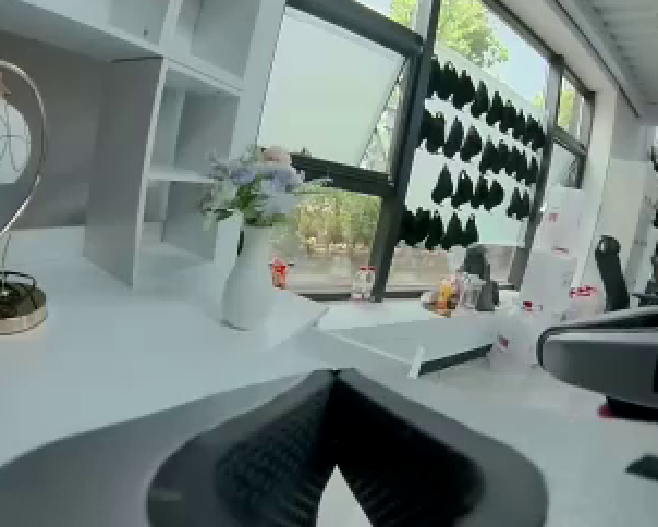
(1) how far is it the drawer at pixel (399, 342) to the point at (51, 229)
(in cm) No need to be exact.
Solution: 164 cm
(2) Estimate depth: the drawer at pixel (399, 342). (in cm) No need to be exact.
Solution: 181 cm
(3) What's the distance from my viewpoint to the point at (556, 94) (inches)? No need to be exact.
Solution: 96 in
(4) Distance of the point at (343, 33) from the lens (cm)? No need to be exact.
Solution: 146 cm
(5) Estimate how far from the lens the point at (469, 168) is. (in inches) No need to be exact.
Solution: 86 in
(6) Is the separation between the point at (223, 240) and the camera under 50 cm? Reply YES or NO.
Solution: NO
